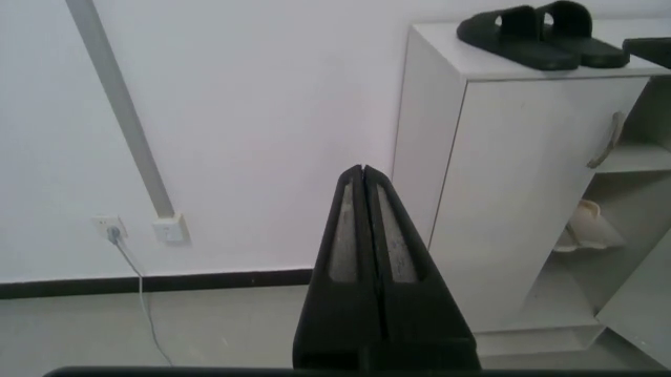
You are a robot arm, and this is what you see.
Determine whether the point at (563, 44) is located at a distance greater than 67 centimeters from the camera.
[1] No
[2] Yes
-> [1] No
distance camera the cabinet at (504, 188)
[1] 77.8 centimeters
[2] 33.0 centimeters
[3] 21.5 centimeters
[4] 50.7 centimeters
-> [4] 50.7 centimeters
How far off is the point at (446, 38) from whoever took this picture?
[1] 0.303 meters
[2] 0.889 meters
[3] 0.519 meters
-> [3] 0.519 meters
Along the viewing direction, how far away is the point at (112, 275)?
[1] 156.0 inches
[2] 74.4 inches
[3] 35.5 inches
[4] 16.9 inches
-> [3] 35.5 inches
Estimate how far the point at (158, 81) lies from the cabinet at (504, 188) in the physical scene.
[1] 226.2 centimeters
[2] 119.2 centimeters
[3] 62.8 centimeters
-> [3] 62.8 centimeters
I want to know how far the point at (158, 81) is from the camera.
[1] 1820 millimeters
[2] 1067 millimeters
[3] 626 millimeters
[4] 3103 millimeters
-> [3] 626 millimeters
